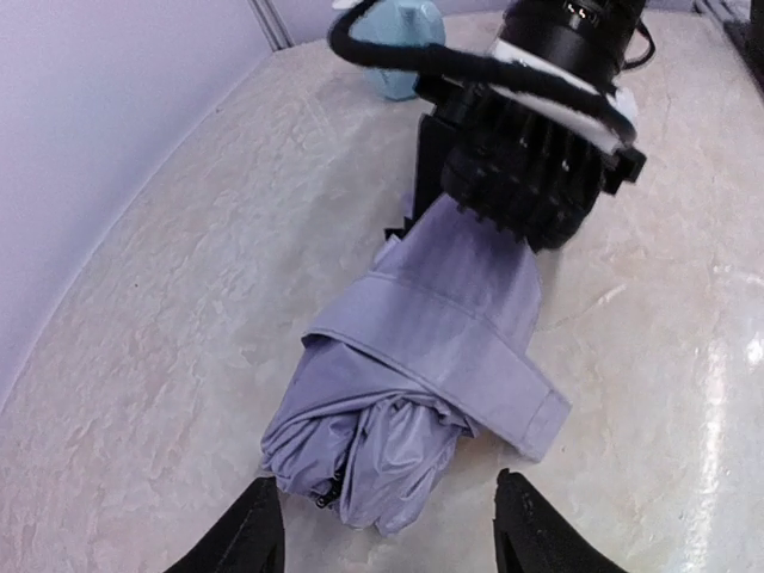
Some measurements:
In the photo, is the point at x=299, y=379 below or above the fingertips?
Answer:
Above.
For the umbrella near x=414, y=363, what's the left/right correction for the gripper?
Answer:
Right by 9mm.
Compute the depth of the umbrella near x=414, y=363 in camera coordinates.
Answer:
Roughly 138mm.
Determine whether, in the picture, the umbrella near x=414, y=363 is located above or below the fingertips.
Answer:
Above.
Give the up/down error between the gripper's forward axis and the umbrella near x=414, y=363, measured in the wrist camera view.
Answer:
Up by 4mm.
